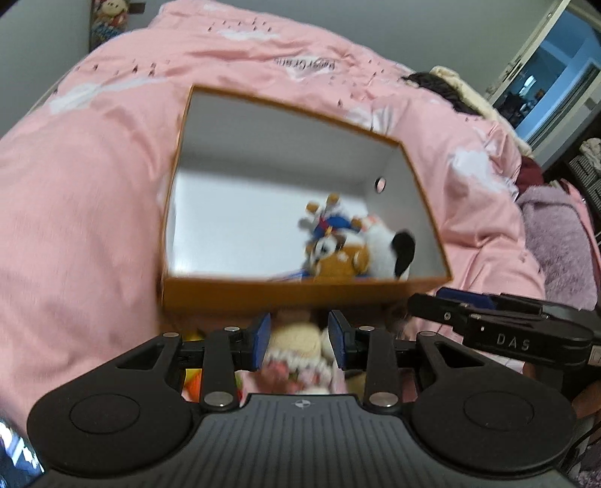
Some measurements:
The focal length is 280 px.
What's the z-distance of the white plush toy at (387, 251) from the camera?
12.3 in
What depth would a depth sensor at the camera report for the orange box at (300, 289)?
8.4 in
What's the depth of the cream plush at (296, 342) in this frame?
9.5 in
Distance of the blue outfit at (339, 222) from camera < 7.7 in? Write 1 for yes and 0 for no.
0
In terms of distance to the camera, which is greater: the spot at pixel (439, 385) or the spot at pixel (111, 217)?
the spot at pixel (111, 217)
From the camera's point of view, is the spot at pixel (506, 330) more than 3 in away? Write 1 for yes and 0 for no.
1
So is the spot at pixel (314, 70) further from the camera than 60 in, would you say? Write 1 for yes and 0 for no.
0
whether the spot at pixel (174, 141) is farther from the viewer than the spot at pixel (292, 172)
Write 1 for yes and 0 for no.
0
